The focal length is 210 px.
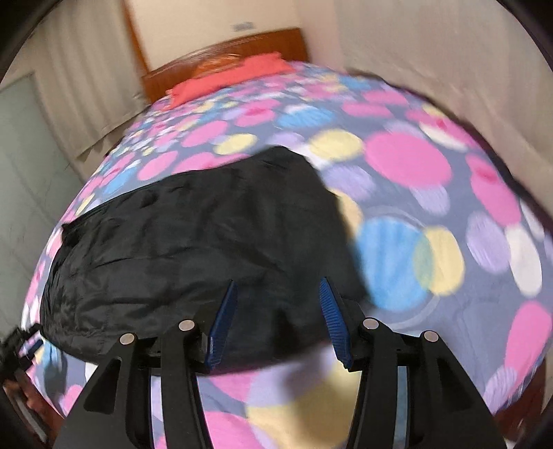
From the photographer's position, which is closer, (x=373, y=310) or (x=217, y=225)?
(x=373, y=310)

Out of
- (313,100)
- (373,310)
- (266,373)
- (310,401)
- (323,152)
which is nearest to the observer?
(310,401)

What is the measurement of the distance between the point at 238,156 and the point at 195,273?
0.301m

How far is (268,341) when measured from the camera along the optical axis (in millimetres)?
150

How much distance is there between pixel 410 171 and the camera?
0.277 m

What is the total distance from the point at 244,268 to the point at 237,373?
0.098m

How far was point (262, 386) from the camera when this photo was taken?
14.6 centimetres

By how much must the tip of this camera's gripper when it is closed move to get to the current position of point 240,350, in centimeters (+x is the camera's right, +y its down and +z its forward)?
(-3.2, 5.7, 1.7)

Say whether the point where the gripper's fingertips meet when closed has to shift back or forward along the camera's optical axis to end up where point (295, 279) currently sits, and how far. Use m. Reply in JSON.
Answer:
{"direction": "forward", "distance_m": 0.046}

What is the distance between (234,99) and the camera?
77.3cm

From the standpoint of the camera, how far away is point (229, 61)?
3.557ft

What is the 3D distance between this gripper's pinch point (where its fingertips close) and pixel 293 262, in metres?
0.057

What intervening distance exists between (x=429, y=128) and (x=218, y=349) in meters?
0.535

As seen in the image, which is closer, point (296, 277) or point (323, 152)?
point (296, 277)

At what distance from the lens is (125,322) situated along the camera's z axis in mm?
150

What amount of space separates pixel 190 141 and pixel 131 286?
1.678 feet

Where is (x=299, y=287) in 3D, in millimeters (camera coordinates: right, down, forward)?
(16, 46, 170)

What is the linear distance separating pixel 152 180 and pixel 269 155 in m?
0.322

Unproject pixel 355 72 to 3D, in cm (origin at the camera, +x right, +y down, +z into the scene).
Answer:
(35.3, -73.6, 72.9)

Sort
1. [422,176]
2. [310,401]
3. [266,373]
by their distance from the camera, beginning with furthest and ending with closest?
[422,176], [266,373], [310,401]

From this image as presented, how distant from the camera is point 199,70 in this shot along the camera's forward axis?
1099mm

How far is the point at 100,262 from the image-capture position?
0.185 metres

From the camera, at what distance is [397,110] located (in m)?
0.435

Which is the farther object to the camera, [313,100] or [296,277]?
[313,100]

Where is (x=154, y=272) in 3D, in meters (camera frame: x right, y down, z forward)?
(-0.119, 0.039, 0.175)

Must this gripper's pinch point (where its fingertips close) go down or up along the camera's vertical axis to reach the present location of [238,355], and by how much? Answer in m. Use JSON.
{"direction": "down", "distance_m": 0.063}

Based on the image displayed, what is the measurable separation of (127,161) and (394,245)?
875 mm
